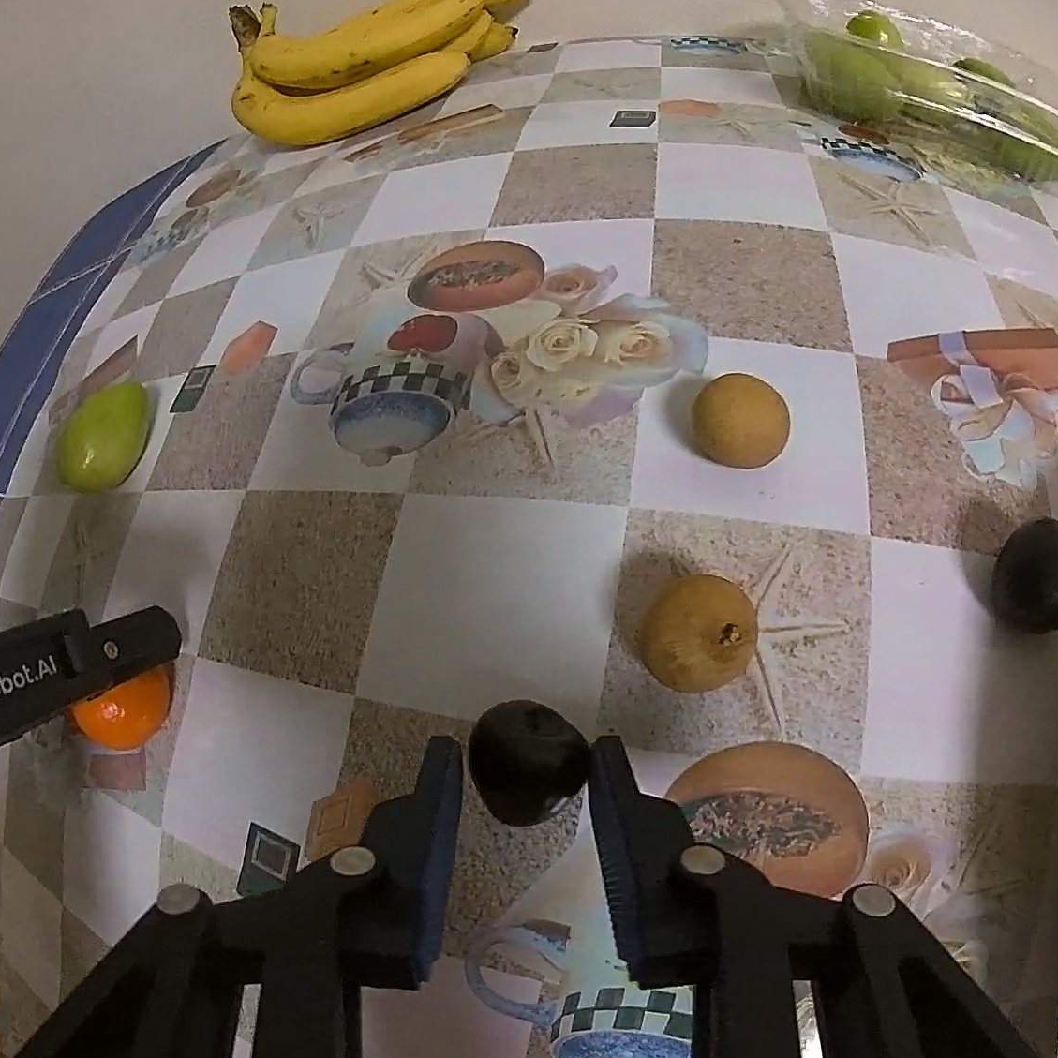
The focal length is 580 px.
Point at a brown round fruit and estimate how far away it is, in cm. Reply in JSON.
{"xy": [698, 632], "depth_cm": 11.4}
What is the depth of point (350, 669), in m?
0.16
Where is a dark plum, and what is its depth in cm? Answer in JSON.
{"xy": [529, 772], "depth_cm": 11.3}
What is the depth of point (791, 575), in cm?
13.3
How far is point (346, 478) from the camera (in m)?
0.18
